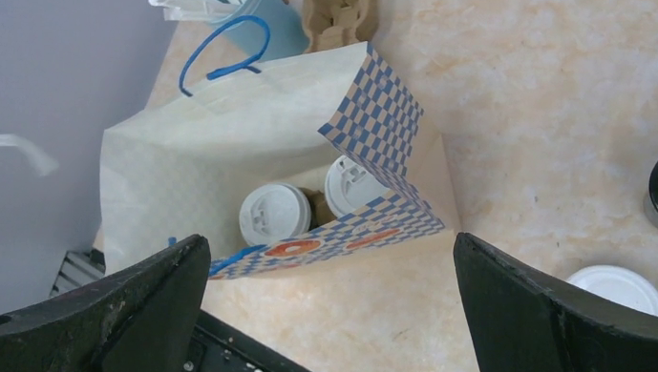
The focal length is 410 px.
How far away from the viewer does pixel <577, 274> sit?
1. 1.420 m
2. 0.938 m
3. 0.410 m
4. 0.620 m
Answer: 3
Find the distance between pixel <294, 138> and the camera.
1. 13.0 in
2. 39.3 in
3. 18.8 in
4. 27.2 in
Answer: 3
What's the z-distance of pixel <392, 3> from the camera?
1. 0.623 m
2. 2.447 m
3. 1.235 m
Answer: 1
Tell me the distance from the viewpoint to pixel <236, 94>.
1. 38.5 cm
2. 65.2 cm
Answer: 1
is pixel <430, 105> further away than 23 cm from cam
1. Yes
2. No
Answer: 1
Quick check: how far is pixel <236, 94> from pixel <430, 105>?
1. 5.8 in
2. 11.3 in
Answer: 2
